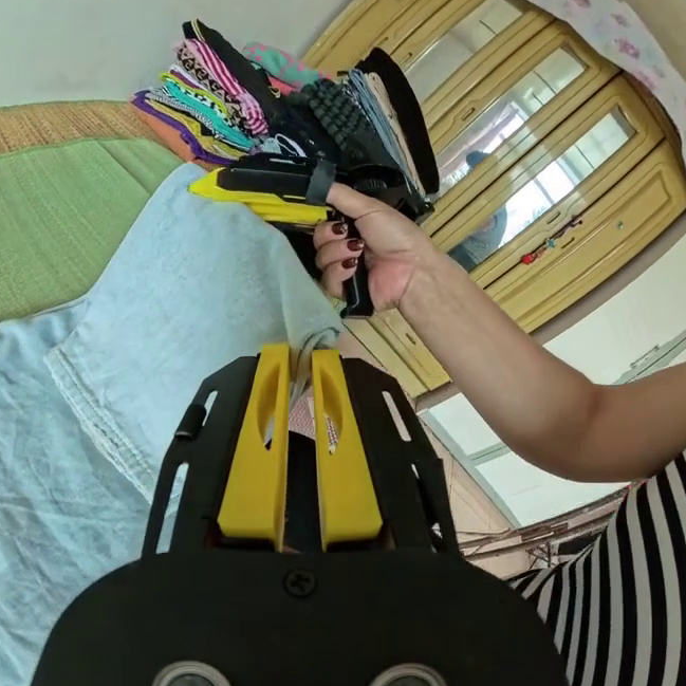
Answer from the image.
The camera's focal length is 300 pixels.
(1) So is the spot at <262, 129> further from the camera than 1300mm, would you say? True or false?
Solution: False.
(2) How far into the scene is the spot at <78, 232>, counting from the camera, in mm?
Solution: 288mm.
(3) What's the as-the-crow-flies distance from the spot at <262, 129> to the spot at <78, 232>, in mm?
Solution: 450mm.
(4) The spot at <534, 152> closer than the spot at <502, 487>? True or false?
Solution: True.
